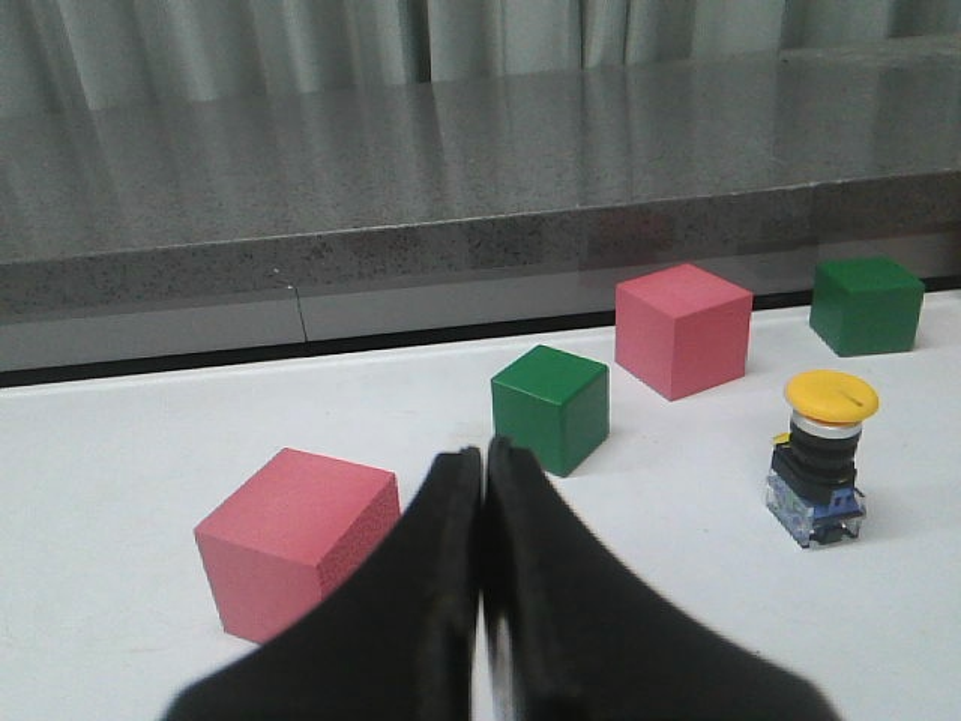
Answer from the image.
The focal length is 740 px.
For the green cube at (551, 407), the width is 66mm.
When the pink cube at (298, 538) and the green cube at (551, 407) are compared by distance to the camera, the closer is the pink cube.
